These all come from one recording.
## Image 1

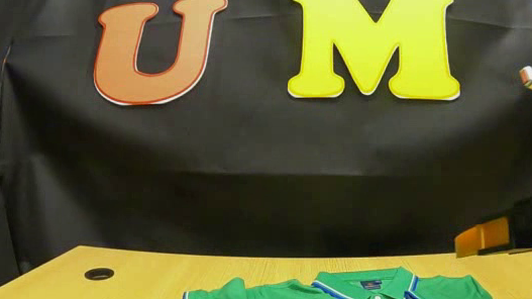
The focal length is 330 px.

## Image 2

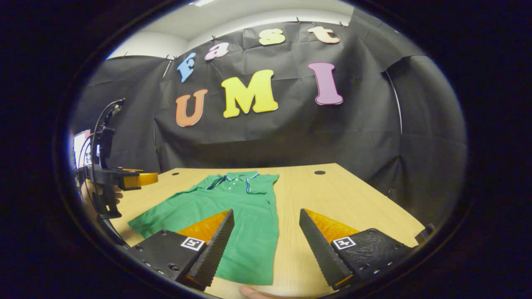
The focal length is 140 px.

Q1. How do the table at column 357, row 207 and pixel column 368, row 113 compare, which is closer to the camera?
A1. The table at column 357, row 207.

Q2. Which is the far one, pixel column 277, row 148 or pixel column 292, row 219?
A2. Pixel column 277, row 148 sits farther back.

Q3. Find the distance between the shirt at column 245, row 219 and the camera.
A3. I'd estimate 30.8 centimeters.

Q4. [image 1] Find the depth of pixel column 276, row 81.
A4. 62.3 centimeters, roughly.

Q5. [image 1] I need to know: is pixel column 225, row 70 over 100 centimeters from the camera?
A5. No.

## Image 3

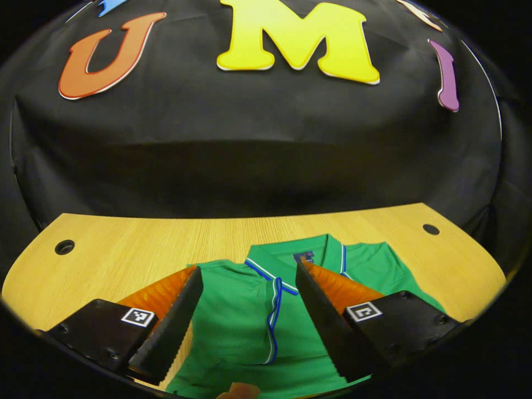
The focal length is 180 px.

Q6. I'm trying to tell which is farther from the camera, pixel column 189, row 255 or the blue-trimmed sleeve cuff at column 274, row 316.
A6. Pixel column 189, row 255 is further away.

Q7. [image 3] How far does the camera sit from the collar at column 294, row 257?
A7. About 32.5 centimeters.

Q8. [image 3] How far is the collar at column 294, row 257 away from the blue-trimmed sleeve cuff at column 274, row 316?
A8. roughly 14.5 centimeters

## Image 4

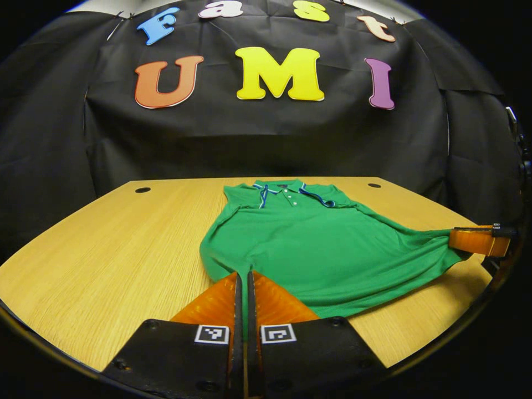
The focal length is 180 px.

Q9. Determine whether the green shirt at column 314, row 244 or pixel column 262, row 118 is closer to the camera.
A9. That would be the green shirt at column 314, row 244.

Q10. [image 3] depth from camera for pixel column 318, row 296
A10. 9.1 centimeters from the camera.

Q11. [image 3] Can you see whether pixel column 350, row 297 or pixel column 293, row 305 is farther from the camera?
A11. That's pixel column 293, row 305.

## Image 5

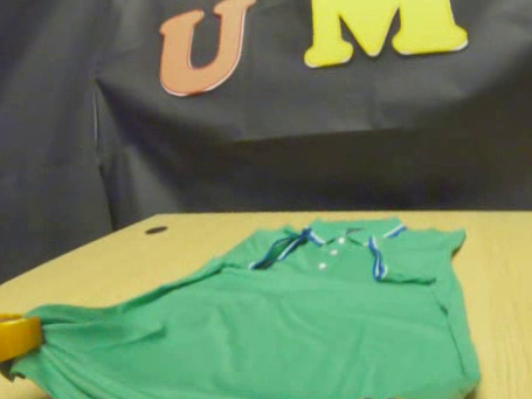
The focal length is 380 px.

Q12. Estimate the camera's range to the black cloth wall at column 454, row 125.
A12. The black cloth wall at column 454, row 125 sits about 62.3 centimeters away.

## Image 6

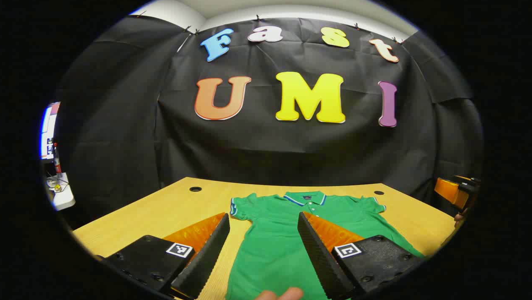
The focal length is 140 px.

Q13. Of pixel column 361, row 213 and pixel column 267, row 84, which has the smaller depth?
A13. Pixel column 361, row 213 is the nearer one.

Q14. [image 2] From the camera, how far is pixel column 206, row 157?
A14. It's about 85.7 centimeters away.

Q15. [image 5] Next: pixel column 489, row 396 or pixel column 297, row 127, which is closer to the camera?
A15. Pixel column 489, row 396, I think.

